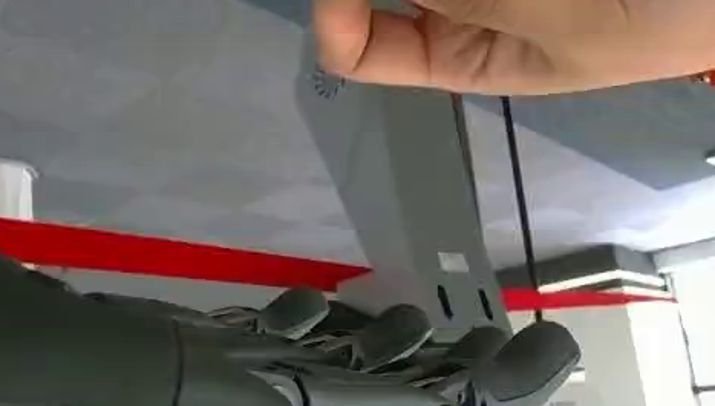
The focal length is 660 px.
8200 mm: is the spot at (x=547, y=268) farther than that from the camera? Nope.
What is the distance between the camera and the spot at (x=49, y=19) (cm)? 170
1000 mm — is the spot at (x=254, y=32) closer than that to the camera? Nope.
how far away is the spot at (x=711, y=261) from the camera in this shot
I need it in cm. 510
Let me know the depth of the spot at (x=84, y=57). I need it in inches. 74
